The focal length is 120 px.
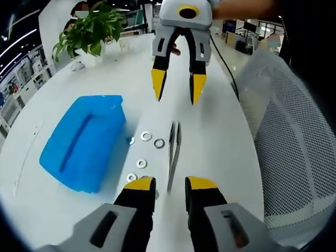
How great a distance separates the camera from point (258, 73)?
0.235m

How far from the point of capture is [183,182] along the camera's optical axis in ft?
0.500

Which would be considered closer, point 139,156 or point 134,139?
point 139,156

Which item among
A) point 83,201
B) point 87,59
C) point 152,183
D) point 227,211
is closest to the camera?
point 227,211

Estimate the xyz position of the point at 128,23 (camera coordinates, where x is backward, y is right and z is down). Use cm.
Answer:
(-365.3, -174.3, -448.8)

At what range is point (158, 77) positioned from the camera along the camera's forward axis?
16.6 cm

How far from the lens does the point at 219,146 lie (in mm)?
187

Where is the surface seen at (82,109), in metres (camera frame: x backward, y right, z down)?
(-0.219, -0.191, -0.035)

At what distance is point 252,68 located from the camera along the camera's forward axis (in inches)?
9.68

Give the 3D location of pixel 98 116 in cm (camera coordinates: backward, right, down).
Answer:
(-23.5, -15.4, -2.0)

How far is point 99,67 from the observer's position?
0.464 meters

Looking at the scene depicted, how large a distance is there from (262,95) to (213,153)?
21.6 cm

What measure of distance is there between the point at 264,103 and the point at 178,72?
27.8cm

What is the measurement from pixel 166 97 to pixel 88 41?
18.33 inches

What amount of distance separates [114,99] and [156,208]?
0.187 metres

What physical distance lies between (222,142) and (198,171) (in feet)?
0.224

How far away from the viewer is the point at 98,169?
0.141 metres

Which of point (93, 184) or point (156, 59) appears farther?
point (156, 59)

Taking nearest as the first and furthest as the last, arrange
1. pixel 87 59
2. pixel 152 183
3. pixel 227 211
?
pixel 227 211
pixel 152 183
pixel 87 59

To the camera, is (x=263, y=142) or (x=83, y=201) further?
(x=263, y=142)

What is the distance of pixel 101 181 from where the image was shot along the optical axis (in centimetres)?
14.8

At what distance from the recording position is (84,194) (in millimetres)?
131
